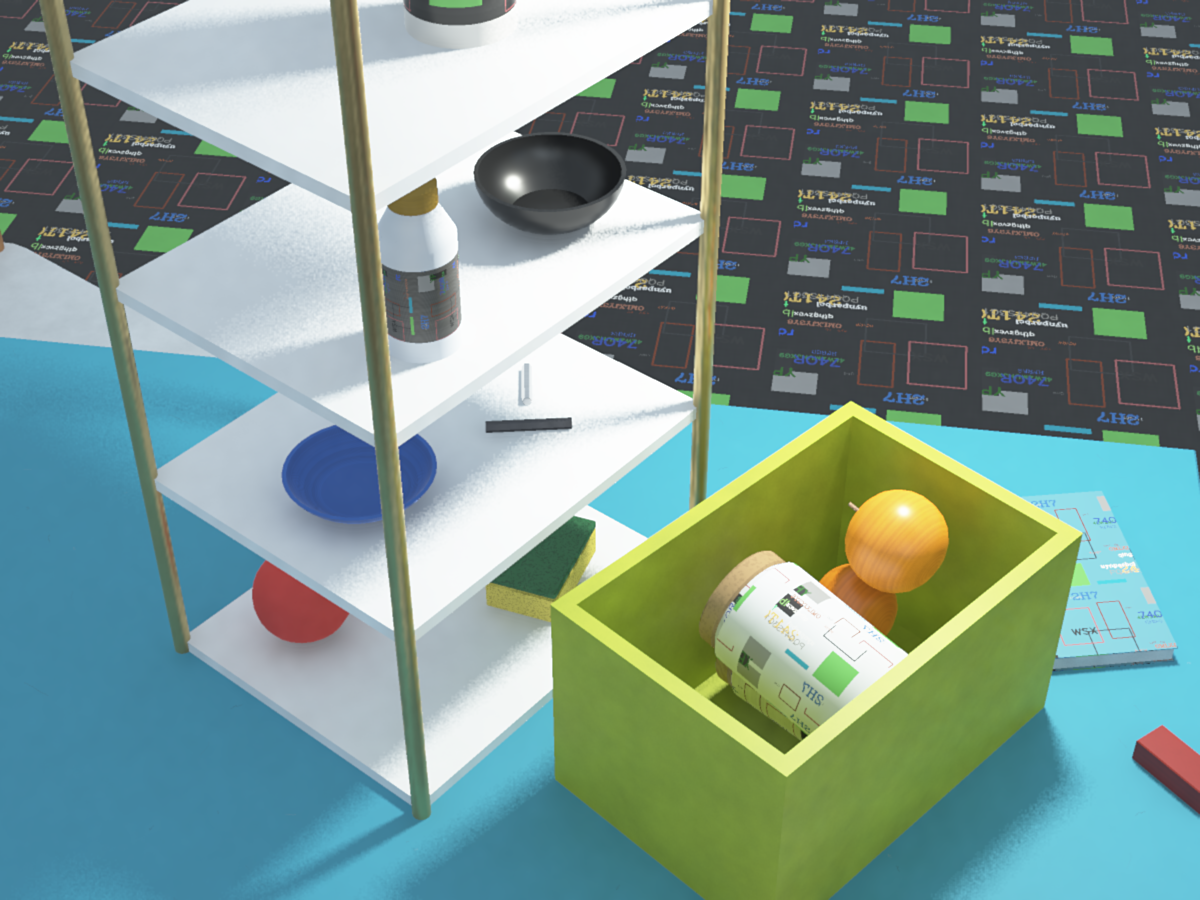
The camera depth at the sponge at [545, 571] is 1.40 m.
Seen from the camera, the bottle at [420, 277] lies at a depth of 1.08 m.
The bowl at [349, 475] lies at roughly 1.28 m from the camera.
From the bowl at [349, 475] to the bottle at [420, 277] it is 0.24 m.
Measured from the camera, the farther of pixel [898, 636] and pixel [272, 385] is pixel [898, 636].
The distance from the camera to pixel [107, 288] is 1.18 m.
The camera sees pixel [1051, 408] at a depth of 2.64 m.
Between pixel [355, 16] and pixel [295, 292], the one that lies farther from the camera is pixel [295, 292].
